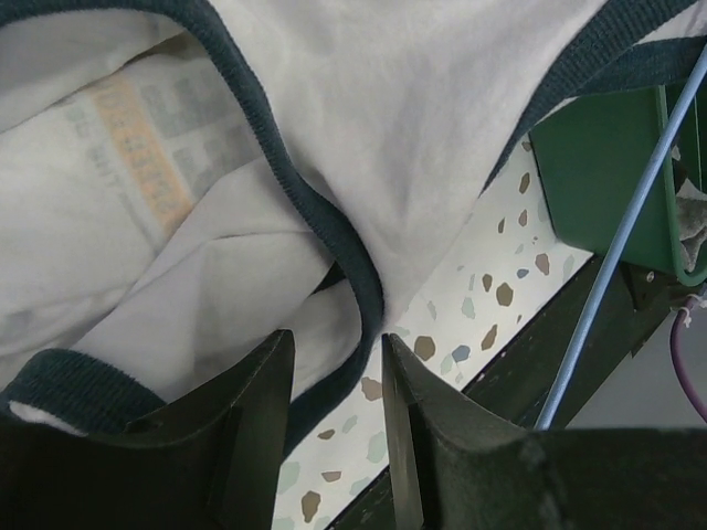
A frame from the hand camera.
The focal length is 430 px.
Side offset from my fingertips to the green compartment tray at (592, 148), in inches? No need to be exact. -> 5 to the right
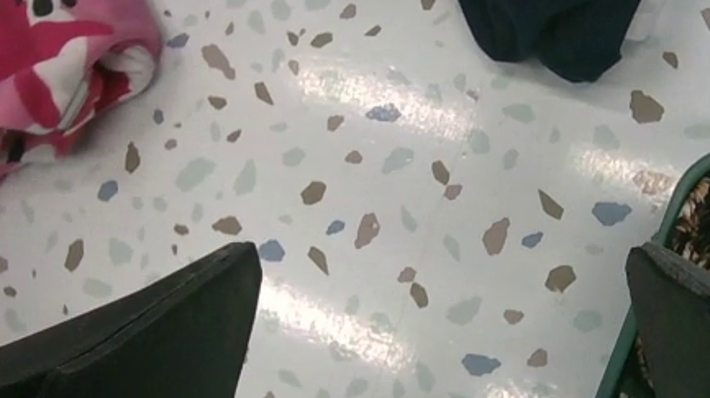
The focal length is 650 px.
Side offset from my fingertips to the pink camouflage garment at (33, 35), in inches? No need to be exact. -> 9 to the left
